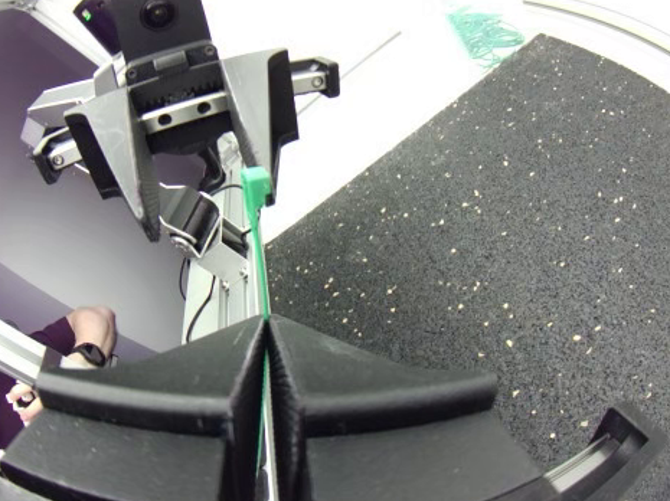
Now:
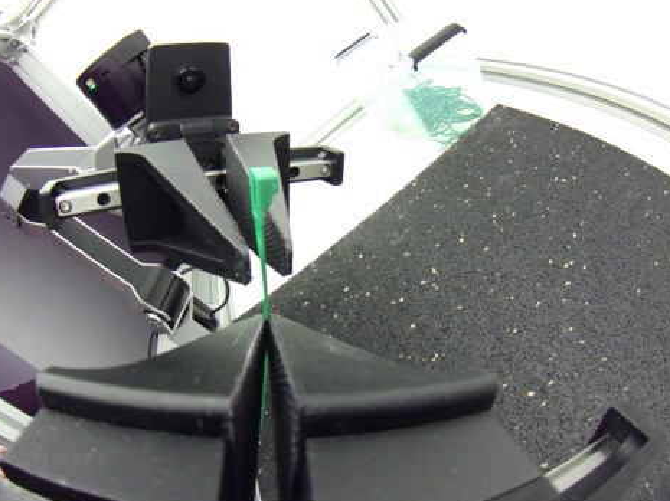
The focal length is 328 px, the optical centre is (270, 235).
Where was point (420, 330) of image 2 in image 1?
[461, 255]
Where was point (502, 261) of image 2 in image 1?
[548, 188]
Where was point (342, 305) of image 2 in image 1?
[378, 227]
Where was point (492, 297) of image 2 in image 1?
[538, 225]
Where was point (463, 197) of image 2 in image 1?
[506, 121]
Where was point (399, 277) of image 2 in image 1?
[440, 198]
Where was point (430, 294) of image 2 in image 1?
[472, 217]
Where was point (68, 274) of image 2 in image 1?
[102, 212]
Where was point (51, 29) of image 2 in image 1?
out of view
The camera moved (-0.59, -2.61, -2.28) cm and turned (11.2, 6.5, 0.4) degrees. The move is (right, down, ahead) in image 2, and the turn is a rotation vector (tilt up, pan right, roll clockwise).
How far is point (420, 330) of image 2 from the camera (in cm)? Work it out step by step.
In image 1: (461, 255)
Lens distortion: too large to triangulate
Depth by eye ~ 30.5 cm
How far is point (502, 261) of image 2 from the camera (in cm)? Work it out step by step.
In image 1: (548, 188)
Lens distortion: too large to triangulate
Depth by eye ~ 28.1 cm
